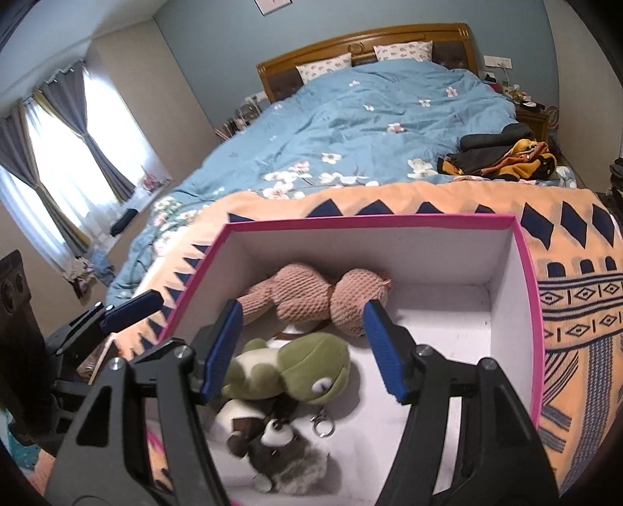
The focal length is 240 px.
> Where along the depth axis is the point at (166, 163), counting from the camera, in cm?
200.7 cm.
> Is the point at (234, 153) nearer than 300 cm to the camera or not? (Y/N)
Y.
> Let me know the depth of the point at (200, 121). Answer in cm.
226.3 cm.
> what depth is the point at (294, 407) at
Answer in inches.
7.7 in.
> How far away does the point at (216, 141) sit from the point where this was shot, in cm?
248.8 cm.
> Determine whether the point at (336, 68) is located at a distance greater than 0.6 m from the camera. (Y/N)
Y.
